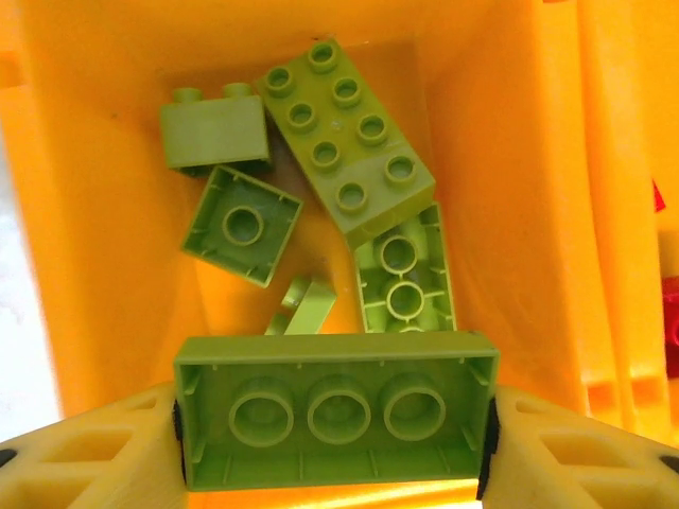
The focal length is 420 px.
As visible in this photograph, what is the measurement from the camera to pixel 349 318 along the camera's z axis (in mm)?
164

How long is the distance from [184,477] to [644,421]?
0.10 meters

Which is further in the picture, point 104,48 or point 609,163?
point 104,48

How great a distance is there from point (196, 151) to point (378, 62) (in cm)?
7.7

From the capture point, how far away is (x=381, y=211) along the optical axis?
12.1 cm

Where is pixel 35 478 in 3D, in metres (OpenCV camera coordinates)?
(-0.042, 0.031, 0.058)

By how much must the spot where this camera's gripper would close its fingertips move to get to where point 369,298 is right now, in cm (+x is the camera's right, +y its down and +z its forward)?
(1.2, -2.0, 5.2)

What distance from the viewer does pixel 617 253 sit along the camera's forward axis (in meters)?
0.09

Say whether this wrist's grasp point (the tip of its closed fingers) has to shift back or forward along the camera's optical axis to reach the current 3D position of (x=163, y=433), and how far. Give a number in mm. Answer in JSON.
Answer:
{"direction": "back", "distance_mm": 17}

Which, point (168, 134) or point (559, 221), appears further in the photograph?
point (168, 134)

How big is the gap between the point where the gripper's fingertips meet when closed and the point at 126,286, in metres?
0.06

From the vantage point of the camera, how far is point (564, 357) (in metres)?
0.10

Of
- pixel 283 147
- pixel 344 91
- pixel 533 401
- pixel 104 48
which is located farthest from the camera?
pixel 283 147

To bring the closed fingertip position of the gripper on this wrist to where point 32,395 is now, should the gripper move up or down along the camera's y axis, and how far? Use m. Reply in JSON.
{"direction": "down", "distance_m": 0.021}

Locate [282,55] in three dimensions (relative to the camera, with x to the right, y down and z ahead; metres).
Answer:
(-0.018, -0.074, 0.152)

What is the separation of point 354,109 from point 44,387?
16.1 cm

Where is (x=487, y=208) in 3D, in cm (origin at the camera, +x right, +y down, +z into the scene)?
(4.6, -1.5, 12.2)

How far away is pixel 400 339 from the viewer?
0.09m

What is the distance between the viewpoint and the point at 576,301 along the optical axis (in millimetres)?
90

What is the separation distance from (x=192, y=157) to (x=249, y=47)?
0.05 m

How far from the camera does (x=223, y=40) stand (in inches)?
5.22

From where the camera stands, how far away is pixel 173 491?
0.270 ft

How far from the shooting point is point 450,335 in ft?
0.29

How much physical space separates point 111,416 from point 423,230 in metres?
0.11

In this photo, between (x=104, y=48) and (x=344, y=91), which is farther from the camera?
(x=344, y=91)

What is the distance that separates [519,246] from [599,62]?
0.145 feet

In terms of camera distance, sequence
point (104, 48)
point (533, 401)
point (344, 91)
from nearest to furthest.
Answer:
1. point (533, 401)
2. point (104, 48)
3. point (344, 91)
